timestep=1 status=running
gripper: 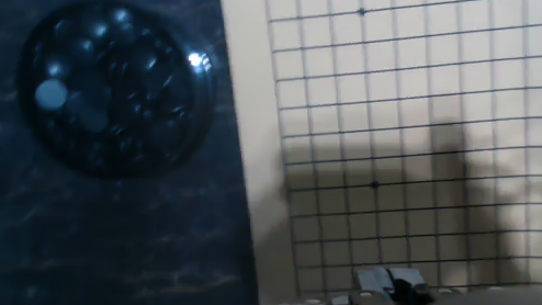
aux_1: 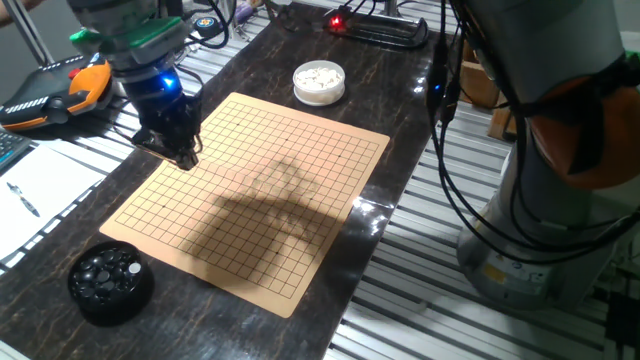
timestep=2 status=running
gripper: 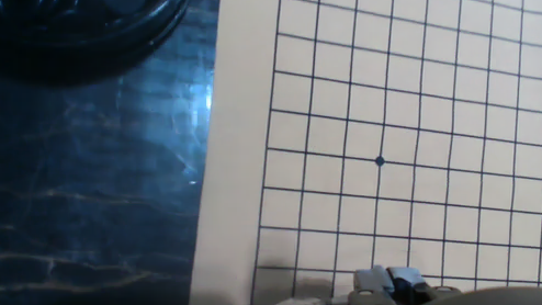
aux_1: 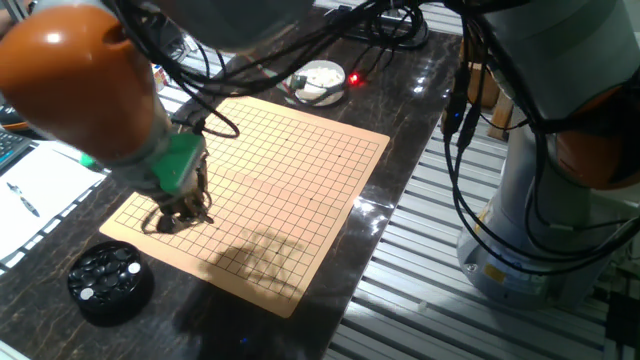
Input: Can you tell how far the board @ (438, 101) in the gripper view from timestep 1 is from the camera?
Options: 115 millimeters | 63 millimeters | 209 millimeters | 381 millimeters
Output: 381 millimeters
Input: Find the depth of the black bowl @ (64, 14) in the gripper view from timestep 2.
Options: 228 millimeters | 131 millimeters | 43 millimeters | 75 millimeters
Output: 228 millimeters
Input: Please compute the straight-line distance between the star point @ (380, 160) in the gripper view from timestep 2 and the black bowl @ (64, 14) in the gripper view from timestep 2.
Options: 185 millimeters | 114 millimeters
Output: 185 millimeters
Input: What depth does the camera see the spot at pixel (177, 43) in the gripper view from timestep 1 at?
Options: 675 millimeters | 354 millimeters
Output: 354 millimeters
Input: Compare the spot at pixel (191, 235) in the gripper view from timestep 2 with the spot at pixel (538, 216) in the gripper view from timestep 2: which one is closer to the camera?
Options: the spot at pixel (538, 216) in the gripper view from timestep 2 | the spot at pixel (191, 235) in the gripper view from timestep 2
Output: the spot at pixel (191, 235) in the gripper view from timestep 2
